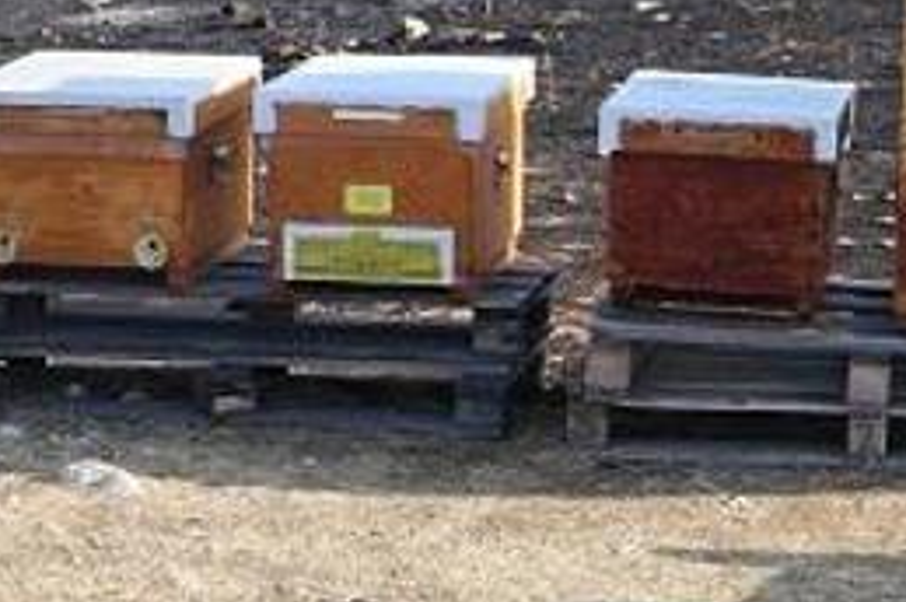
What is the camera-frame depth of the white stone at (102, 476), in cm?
964.1
